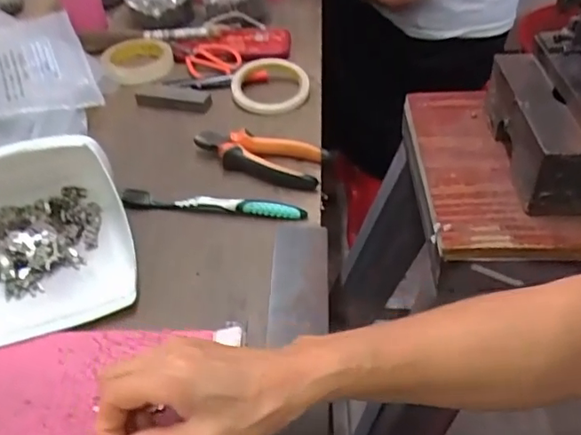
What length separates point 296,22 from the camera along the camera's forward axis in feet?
3.174

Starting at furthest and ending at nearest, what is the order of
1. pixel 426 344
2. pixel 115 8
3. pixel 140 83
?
pixel 115 8 → pixel 140 83 → pixel 426 344

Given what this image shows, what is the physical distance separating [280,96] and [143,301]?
1.283ft

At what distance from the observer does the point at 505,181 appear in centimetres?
62.8

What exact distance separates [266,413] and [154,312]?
0.181 m

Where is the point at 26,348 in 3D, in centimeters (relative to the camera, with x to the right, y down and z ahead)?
(-20.6, 10.2, 43.9)

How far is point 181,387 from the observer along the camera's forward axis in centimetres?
31.2

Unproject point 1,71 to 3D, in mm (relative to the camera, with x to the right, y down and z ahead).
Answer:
(-371, -188, 714)

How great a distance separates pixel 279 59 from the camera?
2.421 ft

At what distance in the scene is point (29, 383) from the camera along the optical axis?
1.364ft

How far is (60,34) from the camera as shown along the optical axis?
0.780 metres

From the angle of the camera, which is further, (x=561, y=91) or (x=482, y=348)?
(x=561, y=91)

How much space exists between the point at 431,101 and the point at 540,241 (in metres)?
0.278

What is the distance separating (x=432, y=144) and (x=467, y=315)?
1.171ft

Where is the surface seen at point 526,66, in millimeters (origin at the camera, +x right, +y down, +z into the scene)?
(283, -182, 682)

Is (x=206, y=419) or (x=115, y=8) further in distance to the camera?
(x=115, y=8)

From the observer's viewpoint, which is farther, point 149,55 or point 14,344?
point 149,55

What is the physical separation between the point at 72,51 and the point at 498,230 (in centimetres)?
58.5

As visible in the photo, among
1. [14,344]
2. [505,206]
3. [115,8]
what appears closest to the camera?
[14,344]

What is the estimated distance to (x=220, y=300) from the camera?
1.567ft

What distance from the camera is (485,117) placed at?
2.386 feet

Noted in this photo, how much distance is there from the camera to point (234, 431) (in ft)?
1.024

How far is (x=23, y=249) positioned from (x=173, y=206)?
5.70 inches
